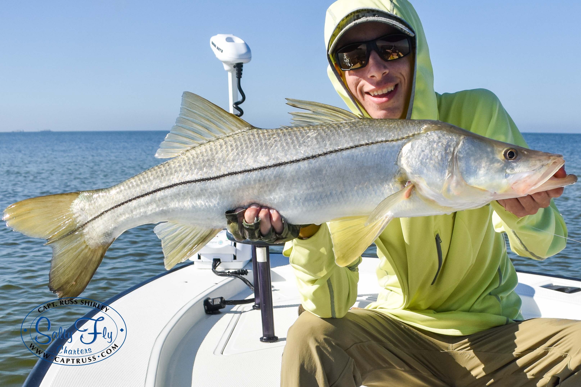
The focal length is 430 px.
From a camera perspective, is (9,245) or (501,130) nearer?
(501,130)

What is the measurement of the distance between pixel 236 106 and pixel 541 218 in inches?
104

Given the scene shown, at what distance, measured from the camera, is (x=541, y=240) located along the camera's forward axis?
2.27 meters

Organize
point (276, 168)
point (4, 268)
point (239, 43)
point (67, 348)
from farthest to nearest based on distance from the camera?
point (4, 268)
point (239, 43)
point (67, 348)
point (276, 168)

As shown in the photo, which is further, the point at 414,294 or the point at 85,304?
the point at 85,304

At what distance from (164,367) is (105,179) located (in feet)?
73.0

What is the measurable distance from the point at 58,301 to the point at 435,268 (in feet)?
19.8

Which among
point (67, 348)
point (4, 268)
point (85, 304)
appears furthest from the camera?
point (4, 268)

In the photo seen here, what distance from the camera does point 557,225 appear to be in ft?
8.01

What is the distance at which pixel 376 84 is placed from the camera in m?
2.61

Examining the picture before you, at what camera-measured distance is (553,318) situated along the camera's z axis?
2.36 meters

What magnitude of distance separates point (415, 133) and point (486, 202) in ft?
1.44

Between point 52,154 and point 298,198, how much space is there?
53557 millimetres

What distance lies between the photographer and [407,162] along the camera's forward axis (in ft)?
6.47

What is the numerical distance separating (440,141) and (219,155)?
3.43ft

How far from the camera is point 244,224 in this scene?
206cm

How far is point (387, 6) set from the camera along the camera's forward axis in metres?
2.58

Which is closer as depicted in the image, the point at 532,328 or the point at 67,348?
the point at 532,328

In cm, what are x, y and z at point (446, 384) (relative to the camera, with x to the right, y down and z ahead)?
(89, 109, 247)

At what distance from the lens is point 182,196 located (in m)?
2.12

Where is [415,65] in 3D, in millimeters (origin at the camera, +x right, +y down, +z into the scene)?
(757, -774, 2623)

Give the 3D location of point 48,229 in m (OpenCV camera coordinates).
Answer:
(-1.21, 0.18, 2.17)

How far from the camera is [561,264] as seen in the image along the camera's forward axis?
9.05 metres
